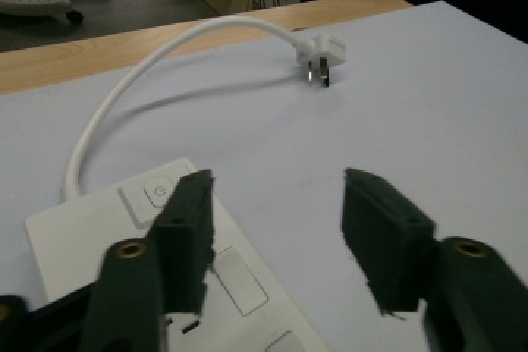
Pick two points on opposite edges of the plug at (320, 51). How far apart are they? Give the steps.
Real size ≈ 3.3 cm
Opposite edges: (308, 69), (331, 36)
Size in pixels = √((331 - 308)² + (69 - 36)²) = 40 px
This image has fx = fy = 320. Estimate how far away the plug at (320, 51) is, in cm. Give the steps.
Depth = focal length · real size / size in pixels = 320 · 3.3 / 40 = 26.4 cm
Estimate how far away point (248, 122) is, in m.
0.246
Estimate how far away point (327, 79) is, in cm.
28.7
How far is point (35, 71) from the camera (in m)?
0.285
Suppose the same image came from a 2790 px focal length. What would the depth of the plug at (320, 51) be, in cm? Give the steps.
Depth = focal length · real size / size in pixels = 2790 · 3.3 / 40 = 230.2 cm
